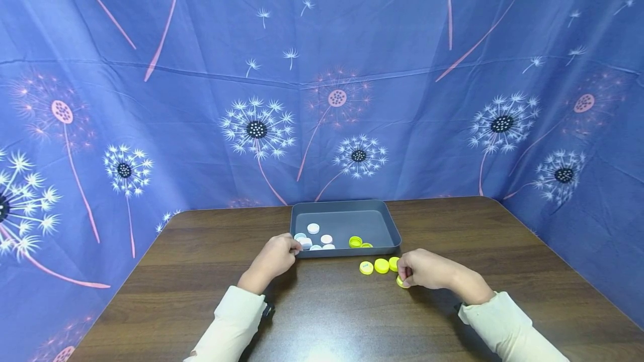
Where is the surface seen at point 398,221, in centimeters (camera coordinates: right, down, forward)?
(23.3, 12.5, 65.9)

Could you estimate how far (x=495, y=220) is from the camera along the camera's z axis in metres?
0.660

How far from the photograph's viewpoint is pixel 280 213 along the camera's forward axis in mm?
724

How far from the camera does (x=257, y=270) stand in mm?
429

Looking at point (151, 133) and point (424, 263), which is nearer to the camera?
point (424, 263)

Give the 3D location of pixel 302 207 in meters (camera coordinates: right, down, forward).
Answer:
(-0.044, 0.090, 0.737)

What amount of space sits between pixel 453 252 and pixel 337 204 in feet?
1.117

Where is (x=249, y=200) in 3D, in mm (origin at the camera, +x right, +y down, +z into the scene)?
(-207, 66, 725)

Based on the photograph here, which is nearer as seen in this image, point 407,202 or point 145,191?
point 145,191

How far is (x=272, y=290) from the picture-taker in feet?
1.652

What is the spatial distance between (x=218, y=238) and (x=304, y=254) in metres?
0.248

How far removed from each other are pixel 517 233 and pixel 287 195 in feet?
2.087

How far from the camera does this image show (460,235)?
61.8cm

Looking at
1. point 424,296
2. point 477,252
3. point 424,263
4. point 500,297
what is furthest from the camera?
point 477,252

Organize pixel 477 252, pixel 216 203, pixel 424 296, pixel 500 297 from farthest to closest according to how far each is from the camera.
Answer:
pixel 216 203 > pixel 477 252 > pixel 424 296 > pixel 500 297

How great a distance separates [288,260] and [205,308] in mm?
203

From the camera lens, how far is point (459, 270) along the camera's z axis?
0.383m

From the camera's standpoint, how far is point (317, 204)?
745 millimetres

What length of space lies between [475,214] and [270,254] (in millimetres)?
603

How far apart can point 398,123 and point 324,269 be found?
1.402ft

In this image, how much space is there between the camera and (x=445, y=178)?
2.322ft

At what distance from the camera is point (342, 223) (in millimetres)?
660
